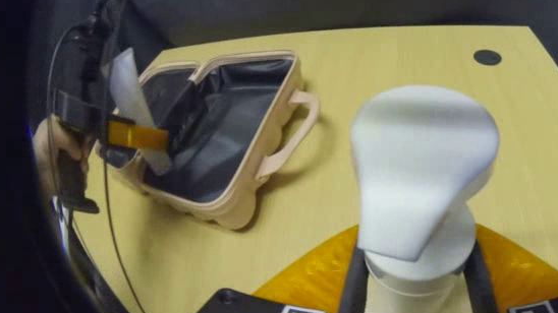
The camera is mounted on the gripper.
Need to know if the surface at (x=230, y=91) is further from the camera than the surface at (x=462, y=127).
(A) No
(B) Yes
(B)

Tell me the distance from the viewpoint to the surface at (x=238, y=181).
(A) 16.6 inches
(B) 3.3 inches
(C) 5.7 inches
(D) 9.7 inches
(A)

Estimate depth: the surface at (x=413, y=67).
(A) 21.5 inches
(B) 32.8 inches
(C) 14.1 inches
(A)

